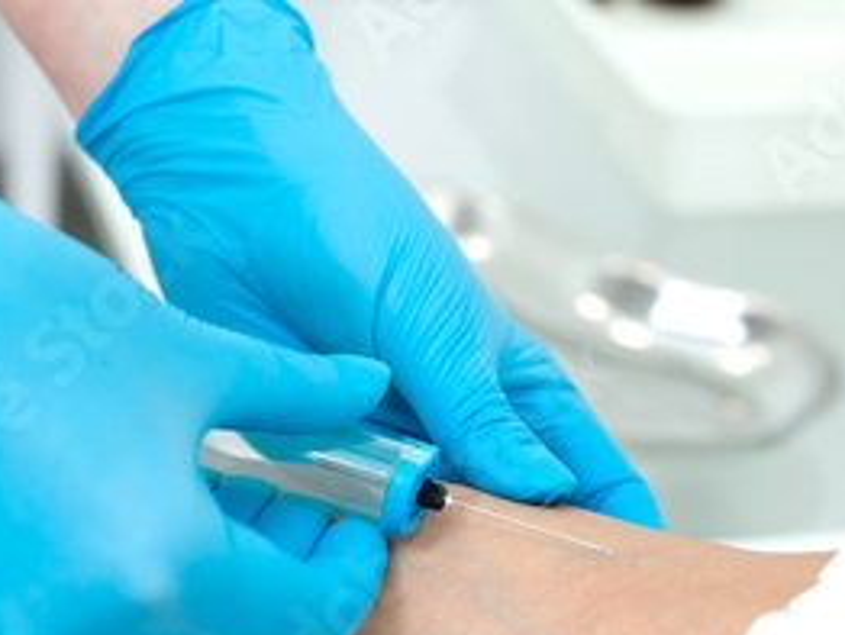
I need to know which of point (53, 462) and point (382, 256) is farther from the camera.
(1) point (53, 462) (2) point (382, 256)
(2)
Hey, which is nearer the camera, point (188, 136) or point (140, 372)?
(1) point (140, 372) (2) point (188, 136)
(1)
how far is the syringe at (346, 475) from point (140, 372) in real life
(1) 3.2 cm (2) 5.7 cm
(2)
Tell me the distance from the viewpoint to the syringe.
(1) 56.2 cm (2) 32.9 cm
(1)
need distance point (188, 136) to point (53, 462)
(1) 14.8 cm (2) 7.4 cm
(1)
